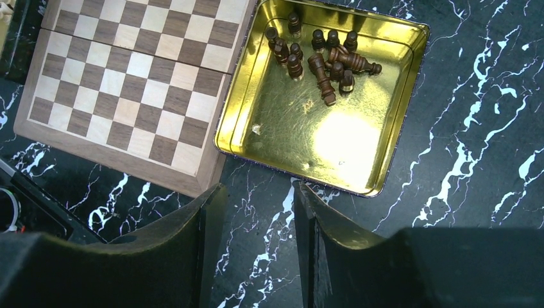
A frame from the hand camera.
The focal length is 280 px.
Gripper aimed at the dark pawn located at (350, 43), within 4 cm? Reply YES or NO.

NO

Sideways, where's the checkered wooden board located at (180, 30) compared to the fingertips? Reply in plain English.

Maybe 9.7 cm to the left.

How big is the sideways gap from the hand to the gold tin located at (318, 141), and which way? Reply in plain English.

6.1 cm to the right, more or less.

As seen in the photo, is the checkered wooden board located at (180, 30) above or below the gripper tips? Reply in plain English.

The checkered wooden board located at (180, 30) appears above the gripper tips in the photo.

